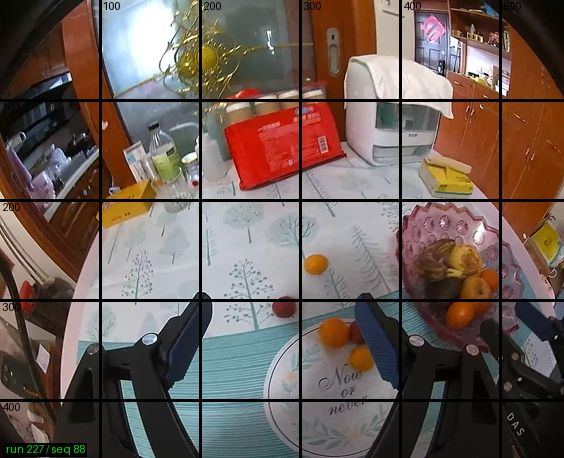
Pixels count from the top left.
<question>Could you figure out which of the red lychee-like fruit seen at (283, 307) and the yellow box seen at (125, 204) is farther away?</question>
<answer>The yellow box.</answer>
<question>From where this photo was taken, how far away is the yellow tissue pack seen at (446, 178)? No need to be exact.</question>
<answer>Roughly 39 centimeters.</answer>
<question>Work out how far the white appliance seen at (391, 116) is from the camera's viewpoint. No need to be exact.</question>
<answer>Roughly 41 centimeters.</answer>
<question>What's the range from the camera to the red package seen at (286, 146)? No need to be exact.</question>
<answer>Roughly 46 centimeters.</answer>
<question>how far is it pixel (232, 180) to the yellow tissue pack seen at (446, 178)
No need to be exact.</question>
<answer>Roughly 54 centimeters.</answer>
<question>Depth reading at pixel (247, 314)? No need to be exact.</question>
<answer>Roughly 30 centimeters.</answer>
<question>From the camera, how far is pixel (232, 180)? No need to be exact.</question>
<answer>Roughly 54 centimeters.</answer>
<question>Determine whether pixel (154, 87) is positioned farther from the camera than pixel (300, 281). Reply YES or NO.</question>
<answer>YES.</answer>
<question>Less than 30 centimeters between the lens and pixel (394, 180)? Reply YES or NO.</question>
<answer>NO.</answer>
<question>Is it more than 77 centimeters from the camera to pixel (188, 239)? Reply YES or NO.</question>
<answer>NO.</answer>
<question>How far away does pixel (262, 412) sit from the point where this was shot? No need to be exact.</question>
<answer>Roughly 21 centimeters.</answer>
